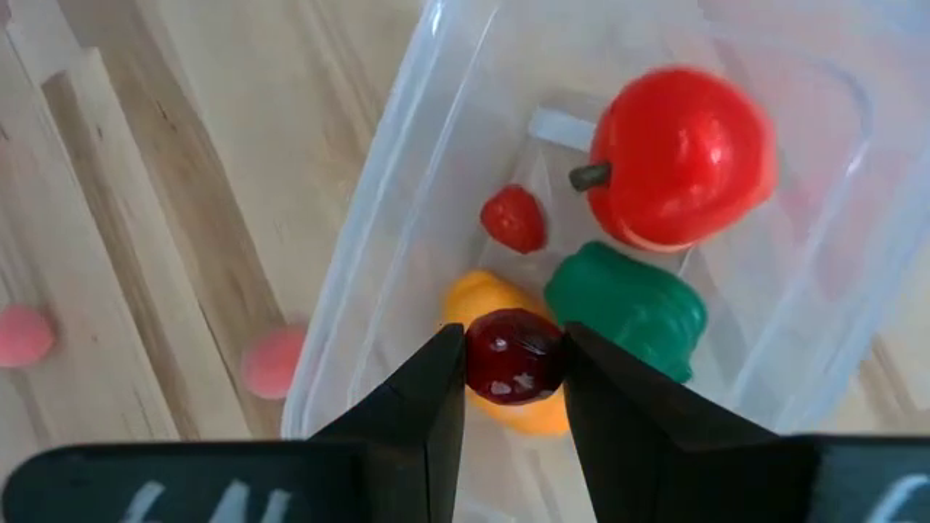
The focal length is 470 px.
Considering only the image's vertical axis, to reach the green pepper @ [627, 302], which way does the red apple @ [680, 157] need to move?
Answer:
Down.
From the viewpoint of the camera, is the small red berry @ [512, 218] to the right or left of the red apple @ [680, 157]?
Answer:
Left.
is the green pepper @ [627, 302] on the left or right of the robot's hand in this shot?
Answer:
Right.
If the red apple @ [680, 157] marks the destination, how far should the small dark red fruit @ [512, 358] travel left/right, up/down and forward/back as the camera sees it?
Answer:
Right: 0.05 meters / up: 0.05 meters / forward: 0.04 meters.
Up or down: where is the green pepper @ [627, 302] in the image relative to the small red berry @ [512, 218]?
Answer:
Down.
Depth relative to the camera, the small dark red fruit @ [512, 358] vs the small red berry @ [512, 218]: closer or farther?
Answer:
Closer.
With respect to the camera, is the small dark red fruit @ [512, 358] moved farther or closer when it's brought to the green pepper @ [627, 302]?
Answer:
Farther.
